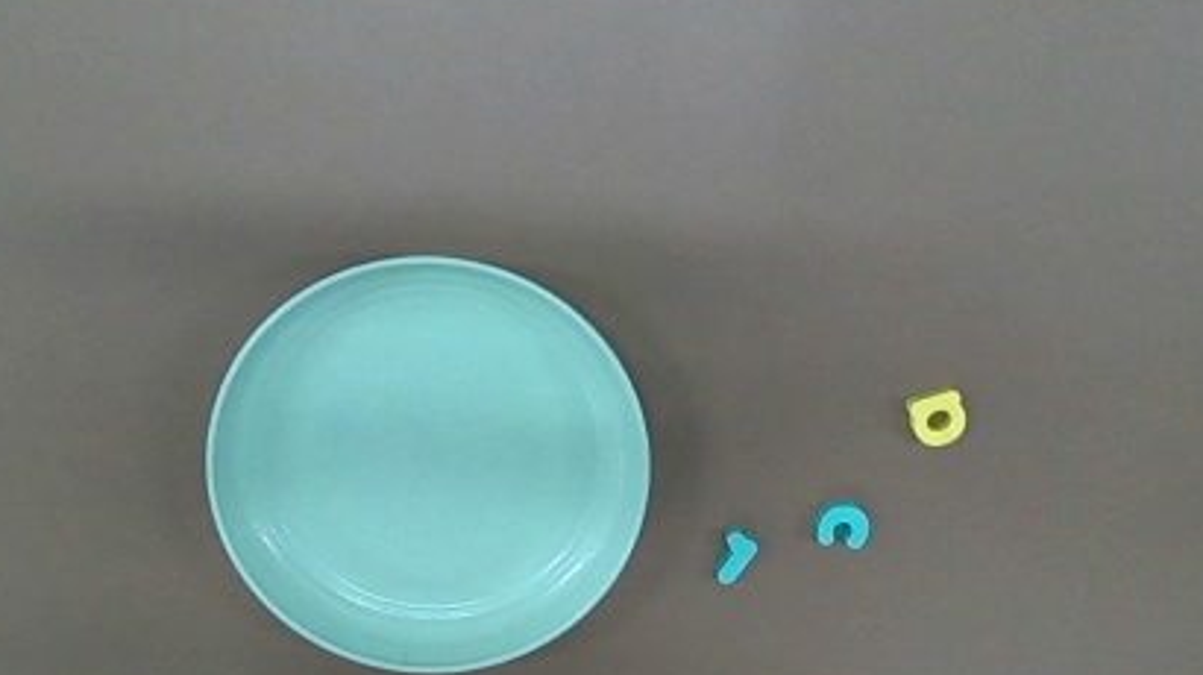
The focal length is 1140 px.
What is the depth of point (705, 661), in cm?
56.1
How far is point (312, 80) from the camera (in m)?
0.493
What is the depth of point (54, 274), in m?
0.510
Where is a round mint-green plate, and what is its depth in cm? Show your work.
Location: (429, 435)
Edges: (209, 465), (646, 465)
Apparent size = 646 - 209 = 437 px
Actual size ~ 19.7 cm
Depth = focal length * actual size / apparent size = 1140 * 19.7 / 437 = 51.4 cm
